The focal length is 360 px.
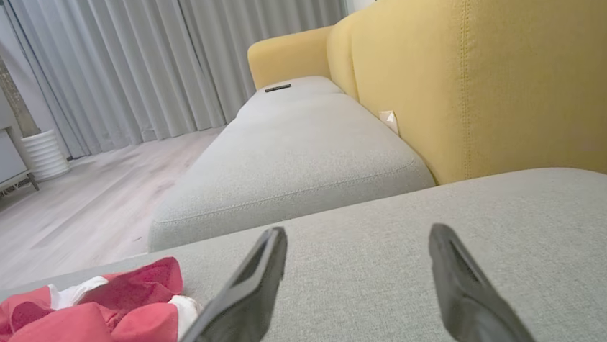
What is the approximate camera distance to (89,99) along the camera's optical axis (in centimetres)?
388.4

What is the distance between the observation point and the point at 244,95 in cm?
384.9

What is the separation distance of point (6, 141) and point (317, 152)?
9.654 ft

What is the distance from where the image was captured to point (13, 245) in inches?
73.62

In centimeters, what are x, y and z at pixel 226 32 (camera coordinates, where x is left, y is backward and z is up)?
(71.9, -369.3, 132.6)

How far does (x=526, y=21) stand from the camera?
1.653 feet

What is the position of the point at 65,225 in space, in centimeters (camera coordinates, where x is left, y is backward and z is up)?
(120.6, -194.4, -28.5)

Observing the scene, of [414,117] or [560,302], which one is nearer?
[560,302]

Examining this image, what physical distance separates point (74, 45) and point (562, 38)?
13.800 feet

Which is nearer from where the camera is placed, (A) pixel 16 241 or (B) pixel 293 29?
(A) pixel 16 241

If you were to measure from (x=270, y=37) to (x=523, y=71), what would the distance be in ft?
11.29

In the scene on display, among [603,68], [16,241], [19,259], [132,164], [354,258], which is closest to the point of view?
[354,258]

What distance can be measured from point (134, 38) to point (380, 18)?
3.34 metres

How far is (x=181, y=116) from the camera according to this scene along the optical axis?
12.868 feet

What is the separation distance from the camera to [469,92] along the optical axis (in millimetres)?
550

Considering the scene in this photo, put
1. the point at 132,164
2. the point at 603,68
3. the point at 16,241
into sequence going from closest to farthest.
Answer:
the point at 603,68, the point at 16,241, the point at 132,164

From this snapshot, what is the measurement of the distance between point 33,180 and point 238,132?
257.7 centimetres

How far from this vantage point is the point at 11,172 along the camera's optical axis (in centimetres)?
275.3

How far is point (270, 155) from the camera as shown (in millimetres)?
801

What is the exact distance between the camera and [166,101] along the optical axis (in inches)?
152.62

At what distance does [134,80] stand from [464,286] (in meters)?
4.19

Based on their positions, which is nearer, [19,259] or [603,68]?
[603,68]

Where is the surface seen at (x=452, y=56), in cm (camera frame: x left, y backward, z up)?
(-23.6, -55.5, 18.2)
